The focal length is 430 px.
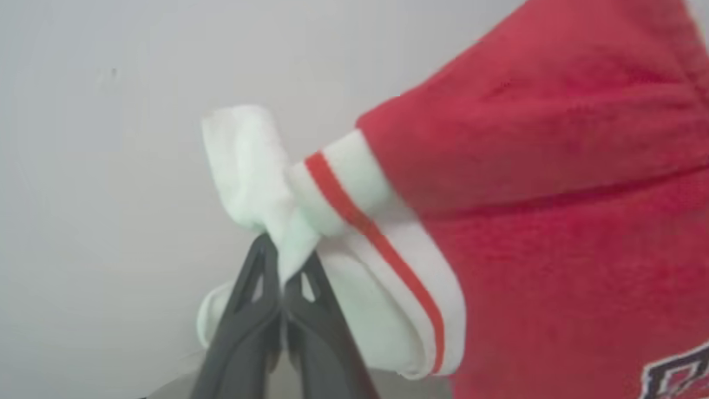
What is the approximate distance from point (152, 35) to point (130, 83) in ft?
0.204

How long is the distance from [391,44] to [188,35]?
21.4 centimetres

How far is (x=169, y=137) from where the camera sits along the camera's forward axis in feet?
1.569

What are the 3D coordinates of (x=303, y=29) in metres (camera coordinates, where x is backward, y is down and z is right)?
(-0.434, -0.177, -0.052)

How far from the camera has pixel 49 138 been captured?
0.446 metres

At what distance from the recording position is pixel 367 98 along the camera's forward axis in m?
0.500

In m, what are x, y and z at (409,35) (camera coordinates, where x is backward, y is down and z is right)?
(-0.463, -0.175, 0.058)

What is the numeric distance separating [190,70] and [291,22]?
0.119m

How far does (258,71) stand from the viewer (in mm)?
452

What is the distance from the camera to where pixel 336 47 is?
17.91 inches

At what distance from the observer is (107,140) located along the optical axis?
0.464m

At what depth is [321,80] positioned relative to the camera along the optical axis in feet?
1.558

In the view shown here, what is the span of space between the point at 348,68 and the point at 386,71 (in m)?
0.044

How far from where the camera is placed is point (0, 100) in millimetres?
405

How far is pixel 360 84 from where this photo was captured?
1.605ft

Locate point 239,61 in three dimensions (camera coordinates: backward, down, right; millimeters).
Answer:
(-441, -149, -121)

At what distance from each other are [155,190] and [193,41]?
0.201 meters

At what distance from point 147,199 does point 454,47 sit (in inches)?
16.28
